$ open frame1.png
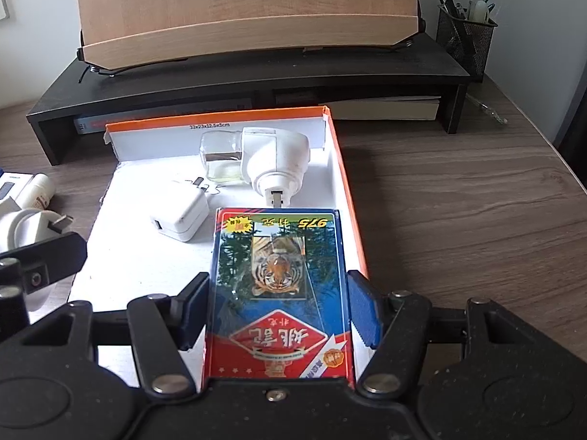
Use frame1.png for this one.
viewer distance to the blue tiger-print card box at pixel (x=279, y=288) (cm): 13.1
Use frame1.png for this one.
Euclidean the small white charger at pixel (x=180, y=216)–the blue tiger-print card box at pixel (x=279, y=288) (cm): 16.0
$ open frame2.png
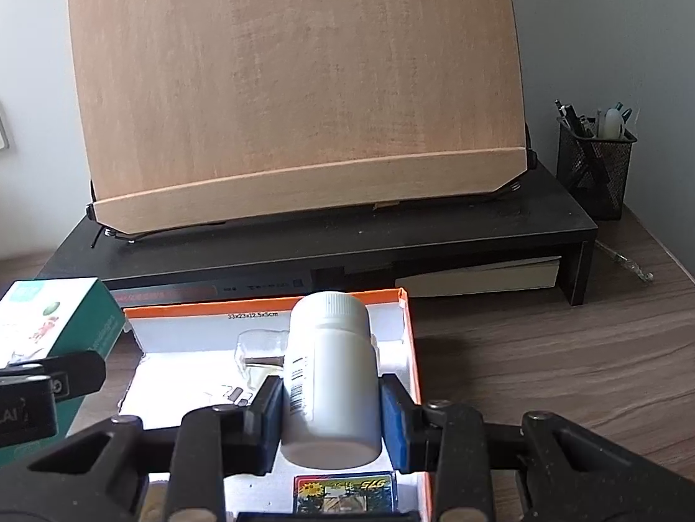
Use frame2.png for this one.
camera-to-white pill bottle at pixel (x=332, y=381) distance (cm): 12.6
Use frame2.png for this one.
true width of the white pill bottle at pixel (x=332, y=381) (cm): 2.7
